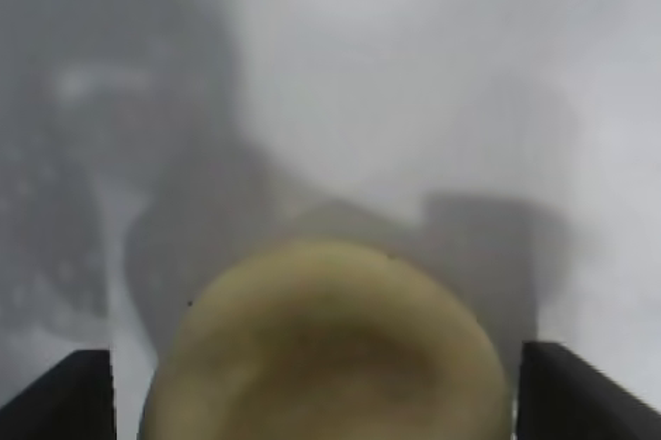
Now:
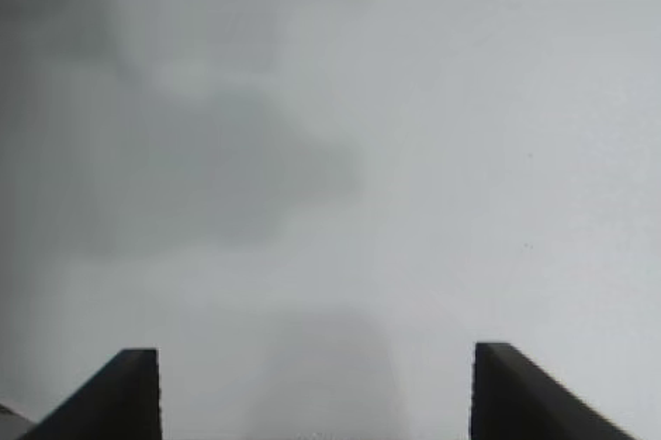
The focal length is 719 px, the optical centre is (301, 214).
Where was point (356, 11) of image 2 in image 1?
out of view
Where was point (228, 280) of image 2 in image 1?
out of view
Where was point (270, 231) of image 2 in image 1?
out of view
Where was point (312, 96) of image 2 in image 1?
out of view
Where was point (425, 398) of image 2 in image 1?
out of view
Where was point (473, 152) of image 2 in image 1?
out of view
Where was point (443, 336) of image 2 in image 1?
out of view
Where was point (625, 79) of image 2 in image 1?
out of view
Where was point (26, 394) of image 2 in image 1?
out of view
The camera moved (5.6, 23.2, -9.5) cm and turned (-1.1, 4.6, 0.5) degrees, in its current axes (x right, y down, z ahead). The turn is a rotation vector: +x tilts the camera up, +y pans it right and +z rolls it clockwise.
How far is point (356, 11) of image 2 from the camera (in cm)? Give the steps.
Same point in image 1: out of view, so can't triangulate
Estimated depth ≈ 25.6 cm
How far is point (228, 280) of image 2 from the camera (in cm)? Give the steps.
Same point in image 1: out of view, so can't triangulate
Estimated depth ≈ 27.7 cm
